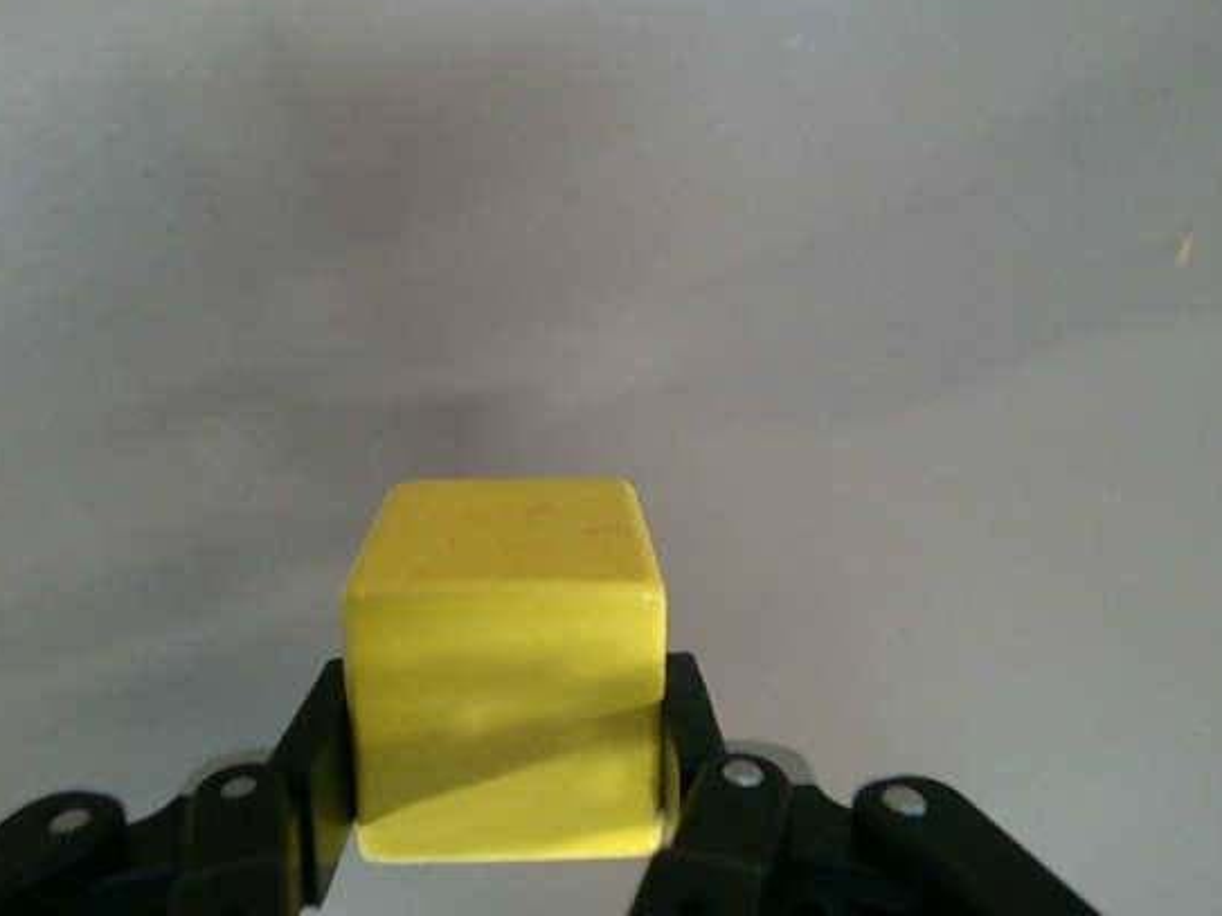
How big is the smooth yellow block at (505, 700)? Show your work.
Real size: about 6.5 cm
Edge pixels: (505, 480), (505, 858)
Size in pixels = 858 - 480 = 378 px
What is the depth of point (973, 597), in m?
0.290
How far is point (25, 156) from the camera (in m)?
0.224
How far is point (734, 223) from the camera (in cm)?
23.6
